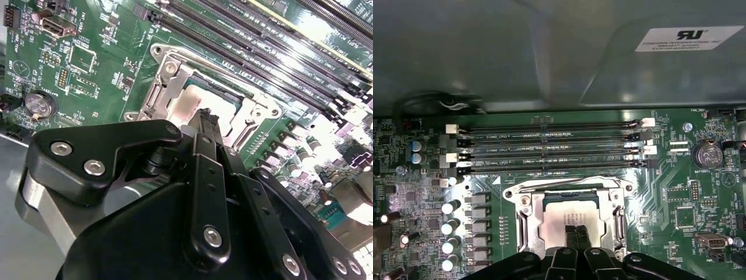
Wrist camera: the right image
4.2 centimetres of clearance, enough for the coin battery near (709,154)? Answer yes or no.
yes
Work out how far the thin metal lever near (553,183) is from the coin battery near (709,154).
roughly 12.6 centimetres
